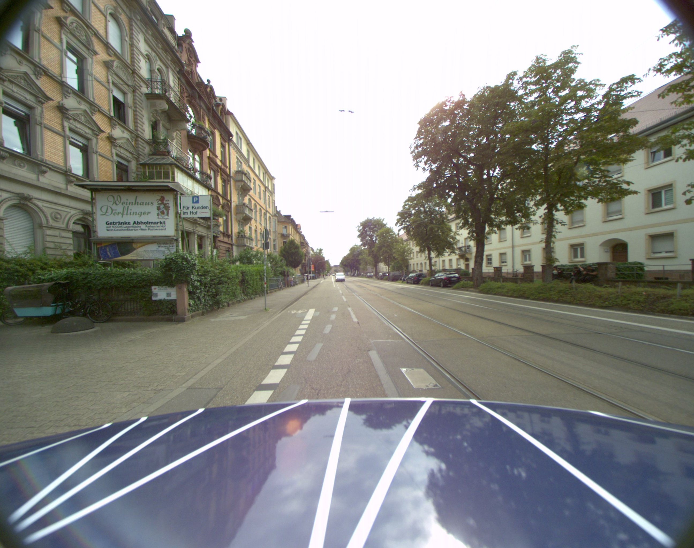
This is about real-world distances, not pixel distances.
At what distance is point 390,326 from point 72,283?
9.97 metres

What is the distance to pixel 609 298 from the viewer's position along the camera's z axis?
9325 mm

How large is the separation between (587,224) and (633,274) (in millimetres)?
7384

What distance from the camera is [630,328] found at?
21.0 ft

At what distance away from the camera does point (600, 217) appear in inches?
752

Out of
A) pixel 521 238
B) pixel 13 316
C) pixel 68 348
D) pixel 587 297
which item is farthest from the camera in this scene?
pixel 521 238

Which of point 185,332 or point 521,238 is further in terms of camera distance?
point 521,238

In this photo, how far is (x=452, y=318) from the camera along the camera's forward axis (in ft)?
28.0

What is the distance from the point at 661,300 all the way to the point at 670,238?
509 inches

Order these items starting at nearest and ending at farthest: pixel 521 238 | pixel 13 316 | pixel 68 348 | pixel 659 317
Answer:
pixel 68 348
pixel 13 316
pixel 659 317
pixel 521 238

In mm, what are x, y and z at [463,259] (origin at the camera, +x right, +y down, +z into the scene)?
(18519, -2837, 39068)

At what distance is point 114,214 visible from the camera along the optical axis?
8026 mm

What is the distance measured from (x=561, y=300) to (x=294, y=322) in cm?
1170

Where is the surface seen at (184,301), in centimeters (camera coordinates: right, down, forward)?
(-538, 82, 803)

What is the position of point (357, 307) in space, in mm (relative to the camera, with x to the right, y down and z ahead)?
(419, 1476, 11599)

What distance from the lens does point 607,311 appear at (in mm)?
8959

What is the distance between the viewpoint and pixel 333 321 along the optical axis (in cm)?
852

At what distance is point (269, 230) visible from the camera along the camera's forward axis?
139 feet

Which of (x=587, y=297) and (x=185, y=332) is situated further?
(x=587, y=297)

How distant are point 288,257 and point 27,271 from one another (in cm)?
4145

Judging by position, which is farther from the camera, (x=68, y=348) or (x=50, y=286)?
(x=50, y=286)

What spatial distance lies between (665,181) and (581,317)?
16084 millimetres

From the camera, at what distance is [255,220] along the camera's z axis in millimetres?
35122
